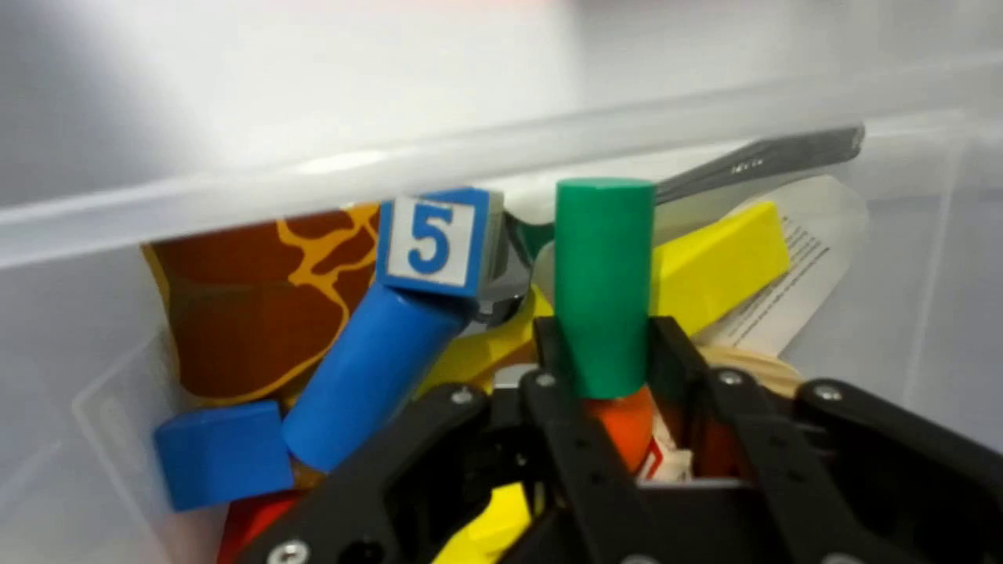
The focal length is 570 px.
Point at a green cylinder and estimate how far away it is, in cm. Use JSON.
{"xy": [603, 258], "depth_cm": 15.4}
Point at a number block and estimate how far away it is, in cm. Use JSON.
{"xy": [430, 241], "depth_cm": 15.6}
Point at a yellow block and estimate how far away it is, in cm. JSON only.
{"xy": [721, 267], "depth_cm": 19.2}
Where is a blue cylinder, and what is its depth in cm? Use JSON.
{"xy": [371, 375], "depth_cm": 16.8}
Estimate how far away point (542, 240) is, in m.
0.183
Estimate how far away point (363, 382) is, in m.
0.168
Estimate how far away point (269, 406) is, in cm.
18.4
